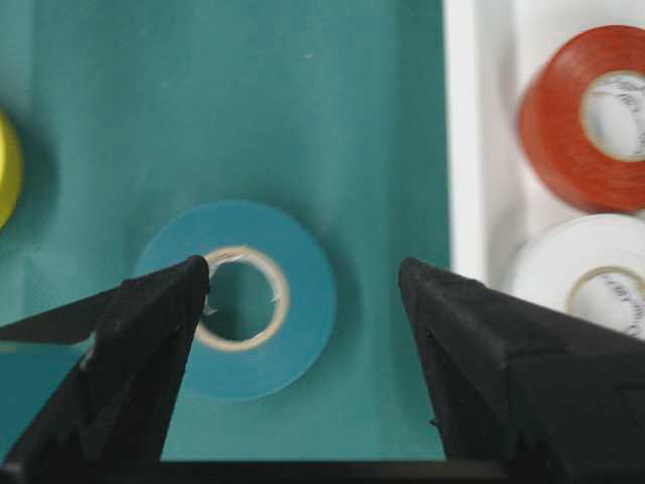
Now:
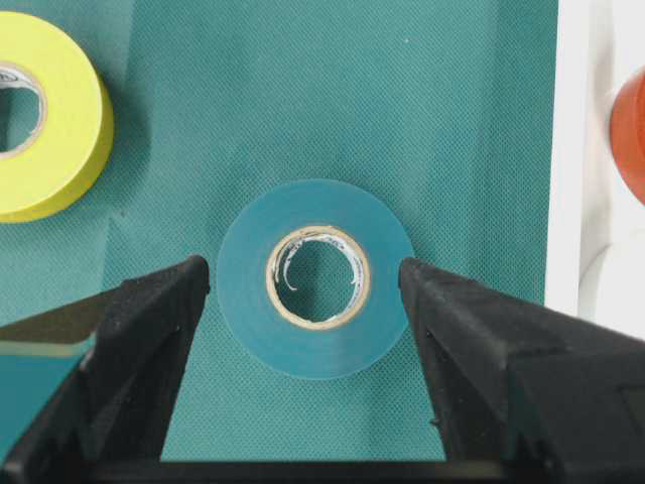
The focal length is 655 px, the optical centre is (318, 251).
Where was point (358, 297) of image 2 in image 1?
[278, 314]
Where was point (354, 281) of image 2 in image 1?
[274, 299]
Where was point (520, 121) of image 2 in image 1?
[428, 126]
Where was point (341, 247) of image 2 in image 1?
[258, 267]
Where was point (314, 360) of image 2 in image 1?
[236, 381]
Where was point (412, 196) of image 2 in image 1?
[326, 209]
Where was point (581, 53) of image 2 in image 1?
[471, 59]
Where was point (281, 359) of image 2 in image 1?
[203, 383]
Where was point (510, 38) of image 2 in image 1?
[412, 45]
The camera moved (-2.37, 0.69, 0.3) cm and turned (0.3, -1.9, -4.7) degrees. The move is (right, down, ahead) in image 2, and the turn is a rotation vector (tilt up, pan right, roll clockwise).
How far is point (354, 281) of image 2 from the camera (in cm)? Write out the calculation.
In image 1: (274, 299)
Lens distortion: small
Corrected for the turn = (274, 299) rotated by (-0.3, 1.9, 4.7) degrees = (292, 299)
Disparity in x = 292 - 354 = -62 px
Pixels from centre = 292 - 318 = -26 px
Depth = (focal length × move right - pixels from centre × move ahead) / disparity = (655 × (-2.37) - (-26) × 0.3) / (-62) = (-1552.35 - (-7.8)) / (-62) = -1544.55 / (-62) = 24.9 cm
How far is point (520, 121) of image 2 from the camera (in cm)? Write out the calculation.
In image 1: (428, 126)
Lens distortion: small
Corrected for the turn = (428, 126) rotated by (-0.3, 1.9, 4.7) degrees = (460, 139)
Disparity in x = 460 - 520 = -60 px
Pixels from centre = 460 - 318 = 142 px
Depth = (focal length × move right - pixels from centre × move ahead) / disparity = (655 × (-2.37) - 142 × 0.3) / (-60) = (-1552.35 - 42.6) / (-60) = -1594.95 / (-60) = 26.6 cm
